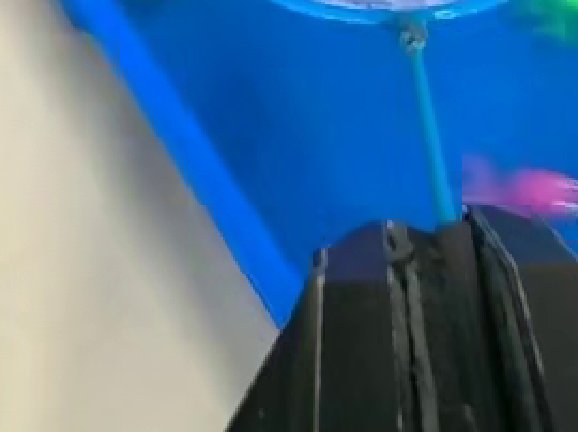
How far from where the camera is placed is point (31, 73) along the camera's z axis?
32.1 centimetres

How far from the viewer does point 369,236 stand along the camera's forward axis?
79 millimetres

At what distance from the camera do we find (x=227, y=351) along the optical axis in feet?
0.857

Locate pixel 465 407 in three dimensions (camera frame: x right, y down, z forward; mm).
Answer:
(14, 15, 64)

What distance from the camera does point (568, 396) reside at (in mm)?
60

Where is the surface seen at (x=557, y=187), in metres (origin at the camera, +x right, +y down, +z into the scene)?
(0.082, -0.009, 0.247)

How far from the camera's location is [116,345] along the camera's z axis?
268mm

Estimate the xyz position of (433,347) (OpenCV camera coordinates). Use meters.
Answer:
(0.012, 0.011, 0.068)

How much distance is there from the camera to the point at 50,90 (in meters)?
0.316

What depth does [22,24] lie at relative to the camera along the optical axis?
331mm

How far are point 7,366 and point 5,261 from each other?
0.036 m

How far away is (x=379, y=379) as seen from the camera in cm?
6.3

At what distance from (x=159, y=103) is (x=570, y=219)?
0.124 metres

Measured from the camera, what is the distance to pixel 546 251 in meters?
0.074
